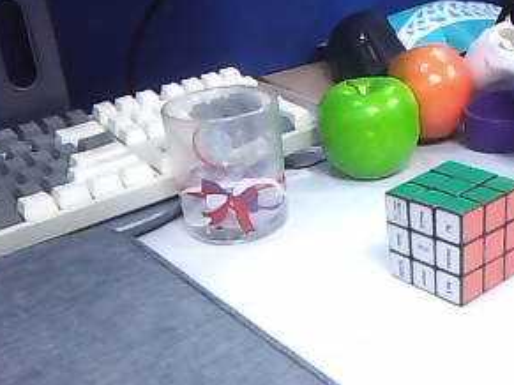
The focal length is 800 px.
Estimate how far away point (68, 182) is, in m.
0.553
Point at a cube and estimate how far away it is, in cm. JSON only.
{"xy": [453, 219], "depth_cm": 42.9}
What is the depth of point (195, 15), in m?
0.737
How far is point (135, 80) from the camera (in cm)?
71.7
